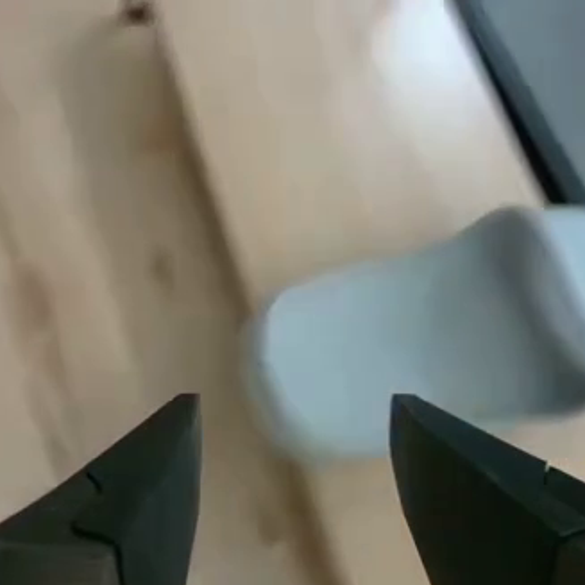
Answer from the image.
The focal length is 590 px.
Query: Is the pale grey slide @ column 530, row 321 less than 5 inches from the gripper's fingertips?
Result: no
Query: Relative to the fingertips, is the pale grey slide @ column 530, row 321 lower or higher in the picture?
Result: higher
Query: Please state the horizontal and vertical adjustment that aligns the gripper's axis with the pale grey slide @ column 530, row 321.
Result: right by 4.7 inches, then down by 1.7 inches
